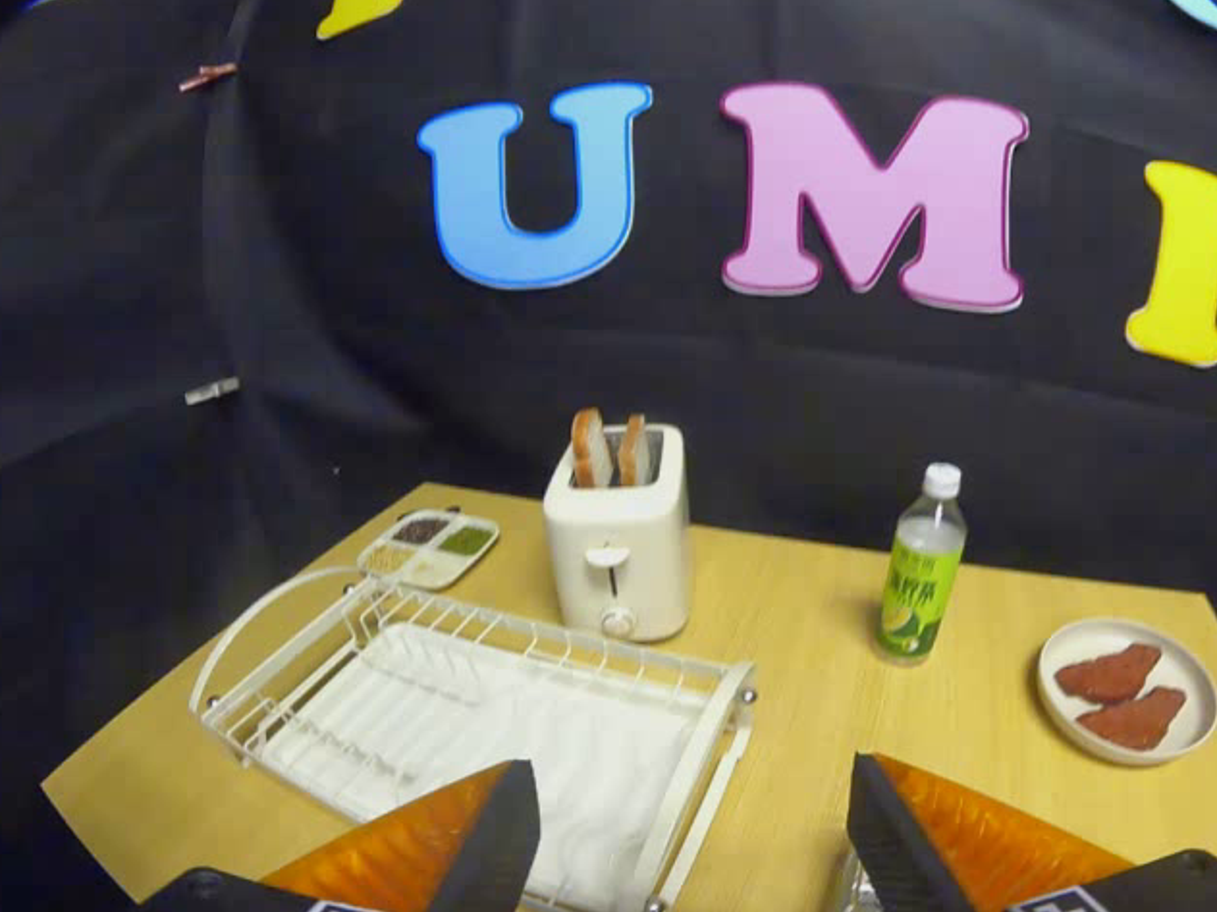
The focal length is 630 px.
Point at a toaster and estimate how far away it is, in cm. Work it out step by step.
Pixel: (616, 531)
Edges: (548, 538), (686, 531)
Span in the image = √((686 − 548)² + (538 − 531)²) = 138 px
Actual span ≈ 11.9 cm
Distance from the camera = focal length × actual span / span in the image = 630 × 11.9 / 138 = 54.3 cm
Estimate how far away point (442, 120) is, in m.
0.627
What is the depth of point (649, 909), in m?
0.276
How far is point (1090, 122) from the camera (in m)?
0.472
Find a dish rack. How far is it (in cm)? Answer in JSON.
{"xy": [419, 689], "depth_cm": 50.5}
